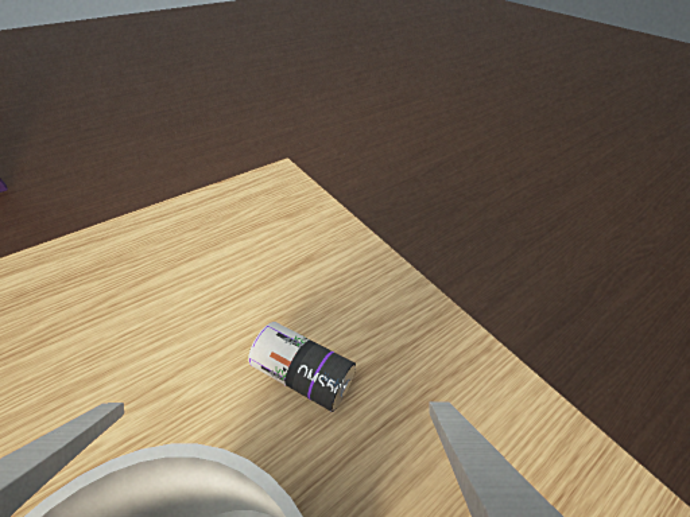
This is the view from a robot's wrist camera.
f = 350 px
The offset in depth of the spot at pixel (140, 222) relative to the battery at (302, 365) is 10.6 cm.
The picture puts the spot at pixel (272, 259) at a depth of 25.3 cm.
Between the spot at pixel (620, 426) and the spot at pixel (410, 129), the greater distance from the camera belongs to the spot at pixel (410, 129).
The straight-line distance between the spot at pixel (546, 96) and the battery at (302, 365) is 265.4 cm.
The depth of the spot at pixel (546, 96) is 222.5 cm.
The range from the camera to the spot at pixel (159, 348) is 20.3 cm.
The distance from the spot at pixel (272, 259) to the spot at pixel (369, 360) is 10.2 cm.
